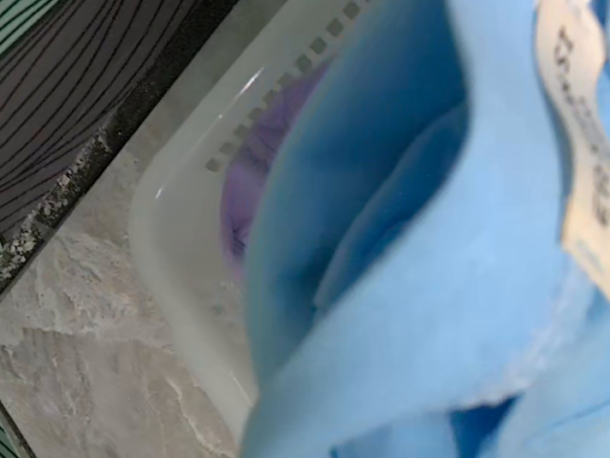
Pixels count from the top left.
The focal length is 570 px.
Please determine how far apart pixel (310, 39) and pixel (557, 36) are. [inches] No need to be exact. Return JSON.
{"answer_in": 8}
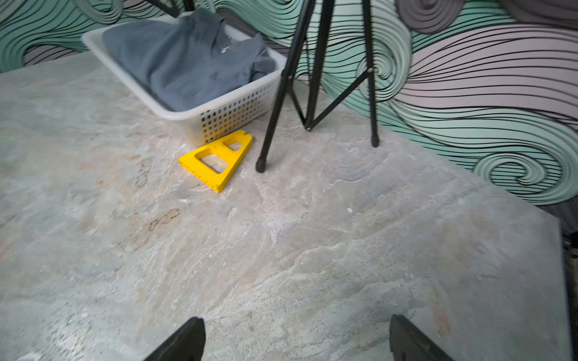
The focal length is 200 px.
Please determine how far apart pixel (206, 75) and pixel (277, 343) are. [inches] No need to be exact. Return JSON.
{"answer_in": 18}
